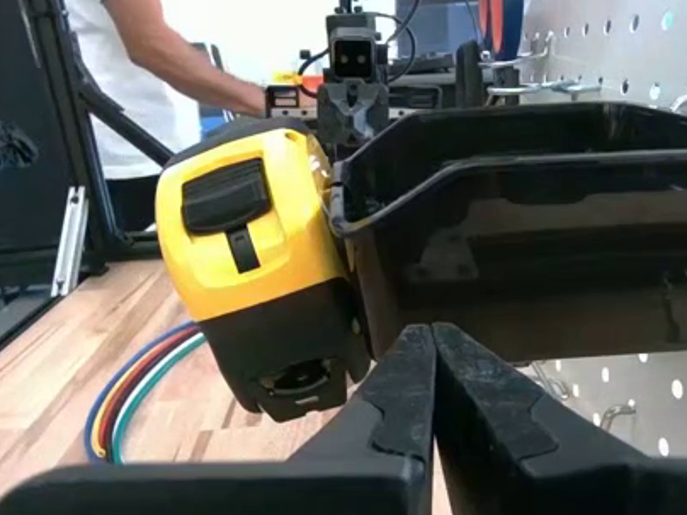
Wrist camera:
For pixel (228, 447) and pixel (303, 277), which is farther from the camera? Pixel (228, 447).
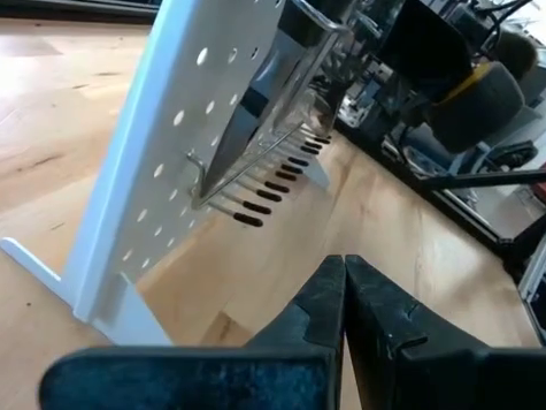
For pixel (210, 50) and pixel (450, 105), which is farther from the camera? Pixel (450, 105).
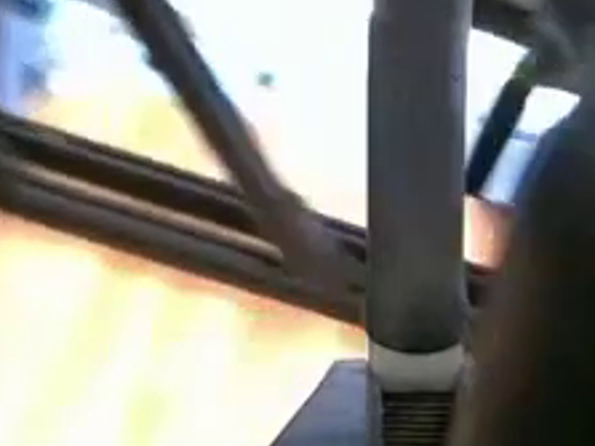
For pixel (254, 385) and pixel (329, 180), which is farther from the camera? Pixel (329, 180).
